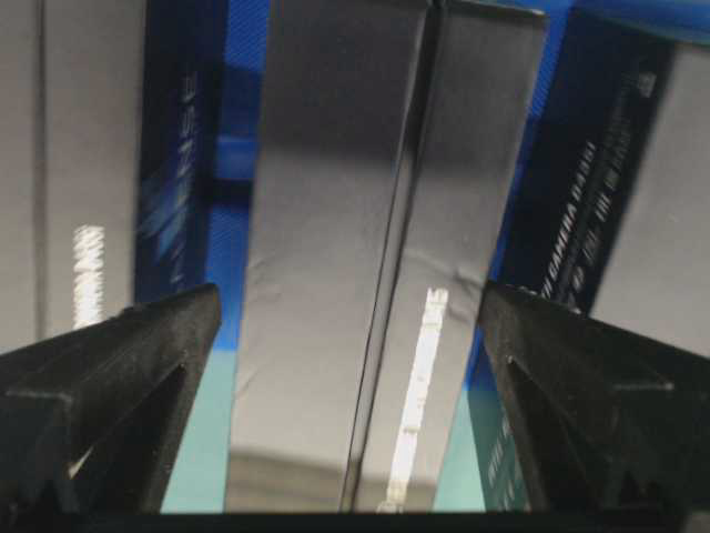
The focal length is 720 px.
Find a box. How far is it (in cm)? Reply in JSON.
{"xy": [489, 44], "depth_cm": 13.8}
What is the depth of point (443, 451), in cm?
17.7
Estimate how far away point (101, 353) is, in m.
0.108
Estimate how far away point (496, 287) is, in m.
0.146
